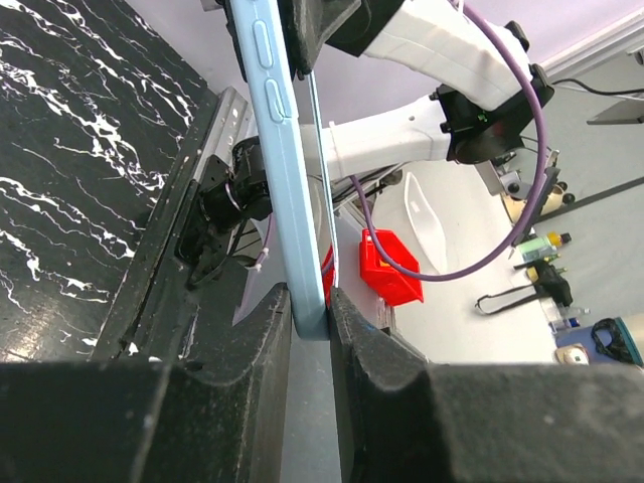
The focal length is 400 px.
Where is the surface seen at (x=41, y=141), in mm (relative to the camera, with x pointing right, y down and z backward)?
(-277, -105, -395)

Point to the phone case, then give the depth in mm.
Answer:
(282,151), 113 mm

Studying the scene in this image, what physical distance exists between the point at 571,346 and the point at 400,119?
6.831 feet

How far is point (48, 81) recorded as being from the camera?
1.402 feet

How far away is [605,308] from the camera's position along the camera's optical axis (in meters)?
2.19

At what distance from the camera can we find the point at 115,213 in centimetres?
43.4

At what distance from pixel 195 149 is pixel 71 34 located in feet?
0.65

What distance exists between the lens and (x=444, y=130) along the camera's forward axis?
436 mm

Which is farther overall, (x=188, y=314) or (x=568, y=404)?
(x=188, y=314)

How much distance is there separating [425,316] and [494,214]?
0.82 meters

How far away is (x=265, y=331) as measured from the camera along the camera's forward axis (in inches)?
3.77

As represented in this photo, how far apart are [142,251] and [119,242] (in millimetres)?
29

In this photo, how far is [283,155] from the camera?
0.11 metres

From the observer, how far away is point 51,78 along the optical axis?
43.2 centimetres

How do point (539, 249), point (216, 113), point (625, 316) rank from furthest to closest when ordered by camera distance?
point (539, 249)
point (625, 316)
point (216, 113)

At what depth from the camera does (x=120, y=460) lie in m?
0.03

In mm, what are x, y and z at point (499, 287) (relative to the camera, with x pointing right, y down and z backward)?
(1111, 256, -2357)

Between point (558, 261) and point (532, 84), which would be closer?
point (532, 84)
